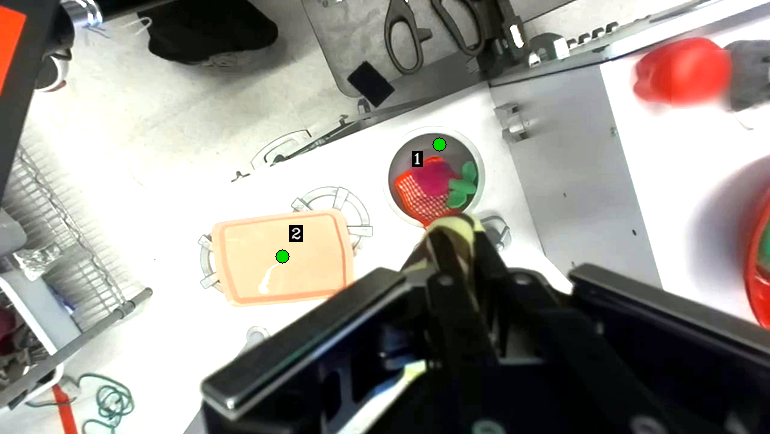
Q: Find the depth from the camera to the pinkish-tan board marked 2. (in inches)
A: 28.5in
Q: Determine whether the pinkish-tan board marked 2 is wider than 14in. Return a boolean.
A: False
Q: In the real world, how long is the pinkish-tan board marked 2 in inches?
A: 9.3in
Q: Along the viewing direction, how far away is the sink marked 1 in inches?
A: 27.4in
